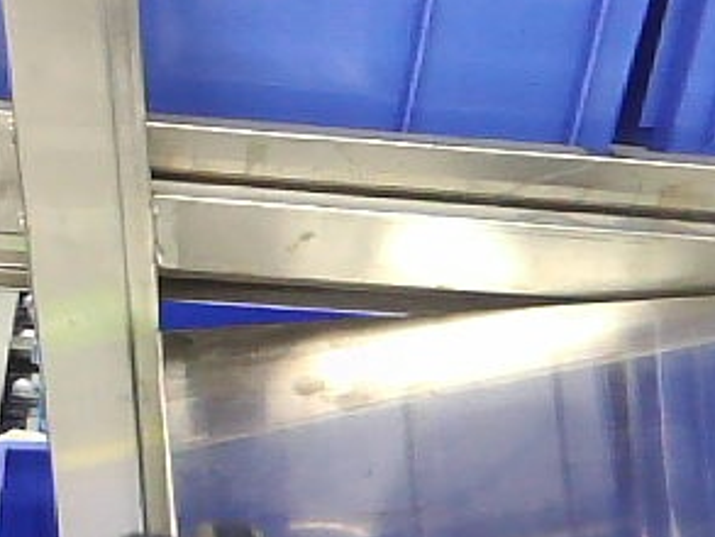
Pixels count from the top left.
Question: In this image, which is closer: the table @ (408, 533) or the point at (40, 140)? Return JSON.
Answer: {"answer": "table @ (408, 533)"}

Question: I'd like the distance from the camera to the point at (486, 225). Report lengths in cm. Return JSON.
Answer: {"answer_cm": 65.6}

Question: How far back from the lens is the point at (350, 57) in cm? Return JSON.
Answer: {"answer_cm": 69.3}

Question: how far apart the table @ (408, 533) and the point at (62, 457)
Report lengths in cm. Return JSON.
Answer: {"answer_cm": 24.6}

